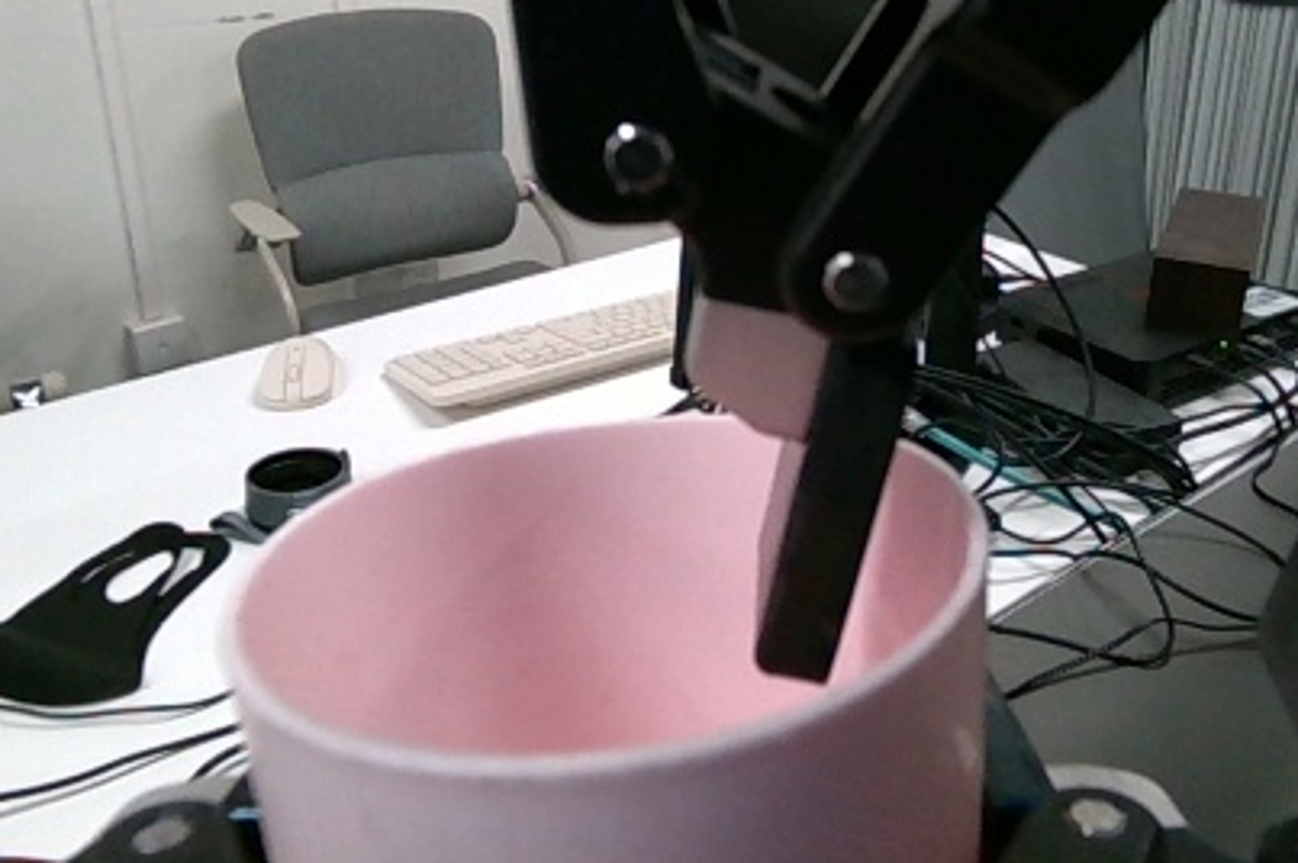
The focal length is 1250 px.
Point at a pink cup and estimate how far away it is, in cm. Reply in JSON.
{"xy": [555, 816], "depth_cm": 8.2}
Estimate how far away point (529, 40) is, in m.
0.106
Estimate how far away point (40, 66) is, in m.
1.939
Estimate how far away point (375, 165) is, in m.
2.136
